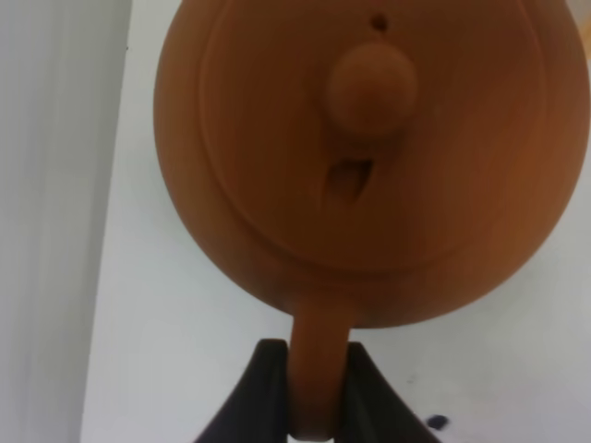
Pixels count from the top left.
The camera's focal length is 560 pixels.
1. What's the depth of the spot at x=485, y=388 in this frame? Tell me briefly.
23.3 cm.
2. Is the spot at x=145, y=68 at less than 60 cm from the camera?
Yes
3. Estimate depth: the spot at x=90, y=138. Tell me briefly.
Close to 37.9 cm.
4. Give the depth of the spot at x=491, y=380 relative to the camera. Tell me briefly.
Approximately 23.1 cm.
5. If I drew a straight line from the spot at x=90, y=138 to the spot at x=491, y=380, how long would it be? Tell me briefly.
It's about 28.9 cm.
